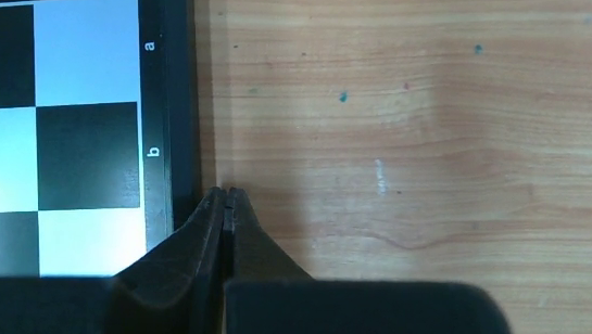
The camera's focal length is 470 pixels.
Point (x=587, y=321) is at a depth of one hundred fifty-eight millimetres.
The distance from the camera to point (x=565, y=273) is one hundred fifty-seven millimetres.
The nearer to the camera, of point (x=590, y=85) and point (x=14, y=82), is point (x=14, y=82).
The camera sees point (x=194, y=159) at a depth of one hundred forty-two millimetres.
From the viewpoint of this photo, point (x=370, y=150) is one hundred fifty-four millimetres away.
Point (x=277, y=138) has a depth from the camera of one hundred fifty-two millimetres.
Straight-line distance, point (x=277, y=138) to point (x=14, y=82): eighty-four millimetres.
